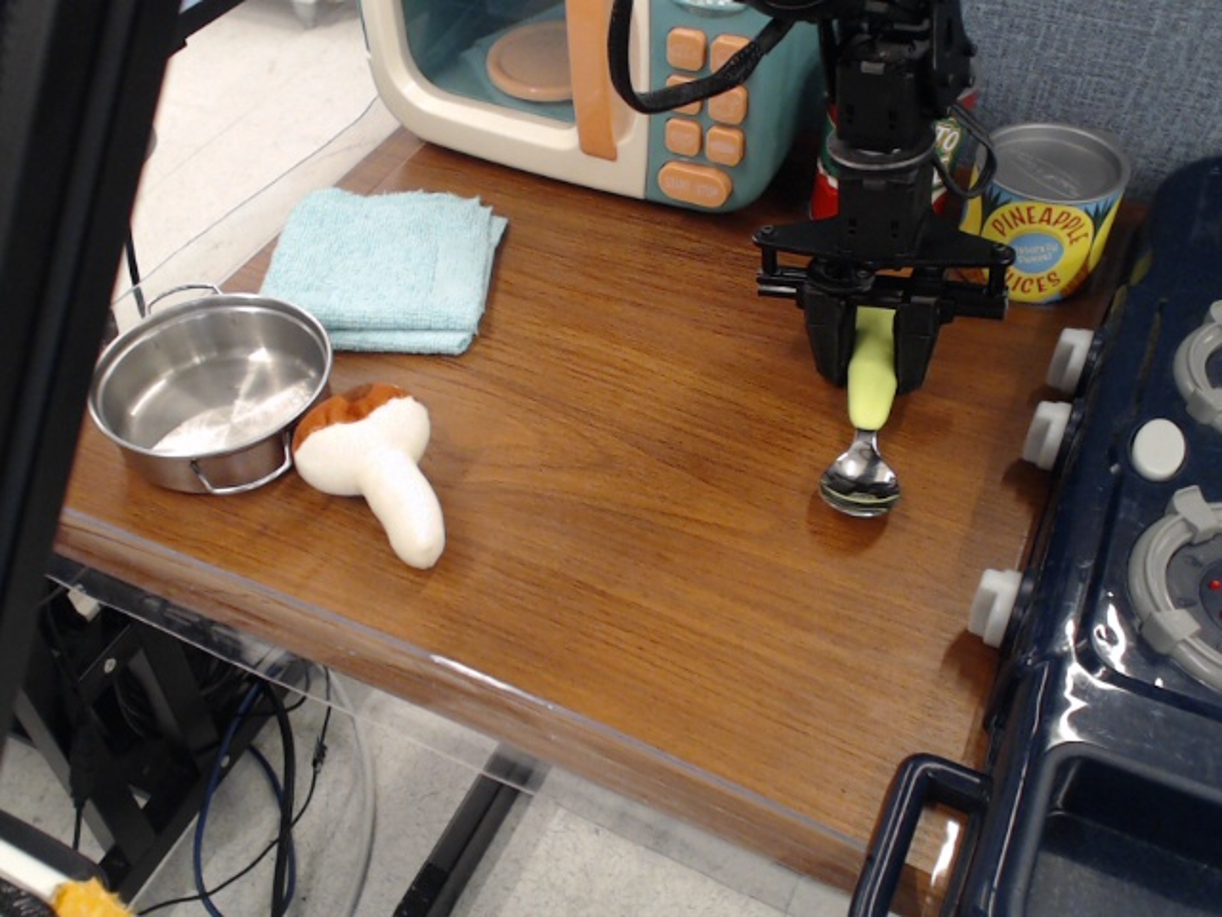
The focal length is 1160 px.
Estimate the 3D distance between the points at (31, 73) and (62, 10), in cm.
0.8
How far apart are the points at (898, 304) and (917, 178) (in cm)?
5.9
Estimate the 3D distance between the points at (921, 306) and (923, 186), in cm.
4.7
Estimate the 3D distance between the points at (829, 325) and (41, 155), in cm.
37.6
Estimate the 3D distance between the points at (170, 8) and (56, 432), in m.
0.059
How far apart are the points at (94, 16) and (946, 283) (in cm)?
37.7
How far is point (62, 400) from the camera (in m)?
0.160
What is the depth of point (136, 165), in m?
0.155
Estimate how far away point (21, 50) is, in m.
0.138
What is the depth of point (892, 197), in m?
0.436
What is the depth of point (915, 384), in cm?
48.9
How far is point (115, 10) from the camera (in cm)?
14.4
